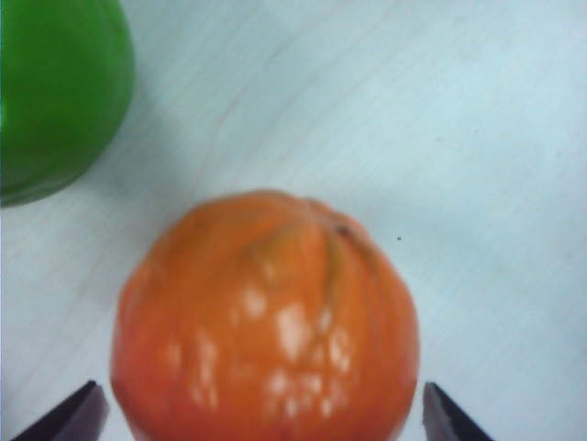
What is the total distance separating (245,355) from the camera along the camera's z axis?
8.9 cm

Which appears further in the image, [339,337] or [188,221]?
[188,221]

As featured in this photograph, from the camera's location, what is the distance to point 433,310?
0.153 m

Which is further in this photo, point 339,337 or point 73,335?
point 73,335

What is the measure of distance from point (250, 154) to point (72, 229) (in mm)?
65

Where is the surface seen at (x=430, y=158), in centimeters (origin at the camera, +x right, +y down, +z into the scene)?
(4.5, -2.2, 14.4)

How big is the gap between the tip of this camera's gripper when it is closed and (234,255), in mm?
31

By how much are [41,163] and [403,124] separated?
10.6cm

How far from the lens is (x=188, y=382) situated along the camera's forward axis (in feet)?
0.291

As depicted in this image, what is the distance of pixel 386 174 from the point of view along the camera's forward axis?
144 millimetres

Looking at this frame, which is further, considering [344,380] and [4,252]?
[4,252]

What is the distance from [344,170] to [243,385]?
0.081 meters

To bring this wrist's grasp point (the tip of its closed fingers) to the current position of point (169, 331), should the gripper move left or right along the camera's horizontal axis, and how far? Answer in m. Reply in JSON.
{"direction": "left", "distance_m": 0.020}

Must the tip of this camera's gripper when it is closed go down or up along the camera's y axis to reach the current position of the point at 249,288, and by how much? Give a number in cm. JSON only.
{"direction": "up", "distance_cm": 2.3}

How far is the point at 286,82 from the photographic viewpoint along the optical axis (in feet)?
0.452

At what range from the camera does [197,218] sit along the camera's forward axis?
0.133 meters

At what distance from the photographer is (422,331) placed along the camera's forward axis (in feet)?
0.506

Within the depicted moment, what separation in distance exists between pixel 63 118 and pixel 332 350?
0.246 ft

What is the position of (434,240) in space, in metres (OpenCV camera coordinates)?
(0.047, 0.007, 0.149)

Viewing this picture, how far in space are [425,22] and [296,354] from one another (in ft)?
0.370

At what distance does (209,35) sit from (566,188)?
13.3 centimetres

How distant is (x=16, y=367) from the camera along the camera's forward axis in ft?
0.487

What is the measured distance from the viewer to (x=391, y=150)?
14.3 cm

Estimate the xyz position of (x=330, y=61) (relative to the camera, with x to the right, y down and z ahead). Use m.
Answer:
(0.010, -0.053, 0.137)

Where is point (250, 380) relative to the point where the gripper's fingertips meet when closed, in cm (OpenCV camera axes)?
(-0.1, -0.5, -0.7)
